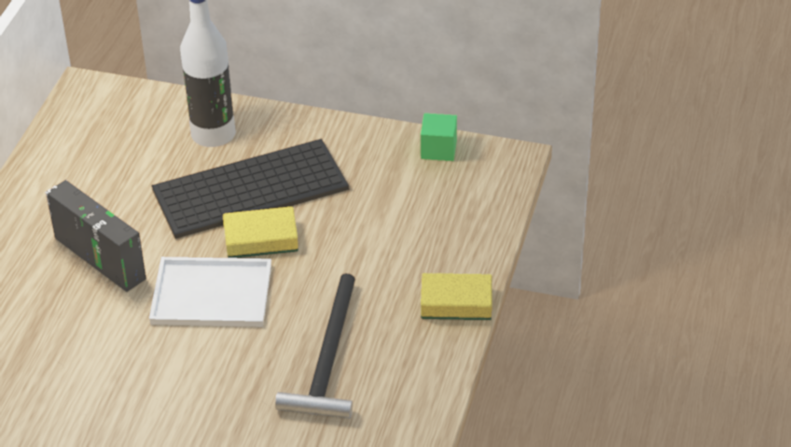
Operator: How far away from the viewer does point (673, 368) sit? (Unit: feet) Leave out the unit.
Robot: 12.2
Operator: Give me the depth of the cube at (438, 137). (Unit: feet) Leave out the unit.
Robot: 10.1
Operator: How far apart are the sponge at (260, 233) and the keyboard at (249, 187) in real space, point to point? (Unit: feet) Leave out the unit.
Robot: 0.4
